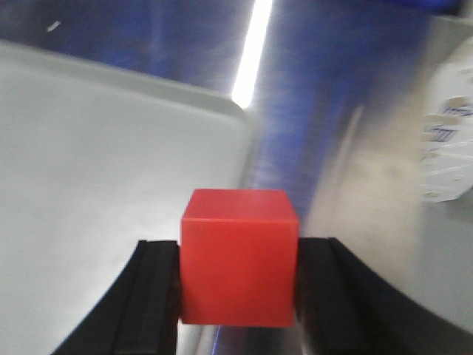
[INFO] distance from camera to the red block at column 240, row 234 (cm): 10.2
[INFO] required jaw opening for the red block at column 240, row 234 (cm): 3.2
